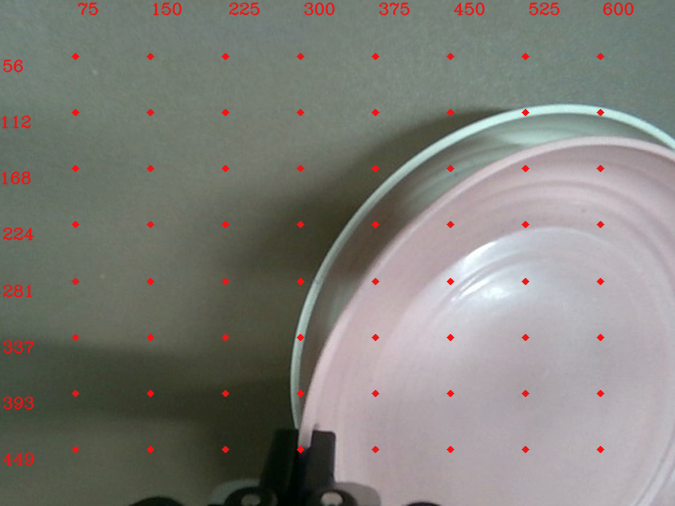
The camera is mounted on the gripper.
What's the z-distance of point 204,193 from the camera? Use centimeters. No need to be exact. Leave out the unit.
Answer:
18
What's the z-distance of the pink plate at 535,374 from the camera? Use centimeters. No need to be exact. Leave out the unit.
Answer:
19
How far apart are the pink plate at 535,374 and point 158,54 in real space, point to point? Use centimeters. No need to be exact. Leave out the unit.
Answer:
17
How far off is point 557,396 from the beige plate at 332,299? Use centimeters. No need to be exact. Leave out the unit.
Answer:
9
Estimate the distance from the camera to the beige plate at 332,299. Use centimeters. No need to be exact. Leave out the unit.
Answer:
19
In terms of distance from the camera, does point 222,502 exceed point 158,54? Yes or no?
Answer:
No.
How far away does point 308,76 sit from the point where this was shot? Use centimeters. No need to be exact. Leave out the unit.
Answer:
18
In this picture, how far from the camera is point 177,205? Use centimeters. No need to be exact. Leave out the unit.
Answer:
18
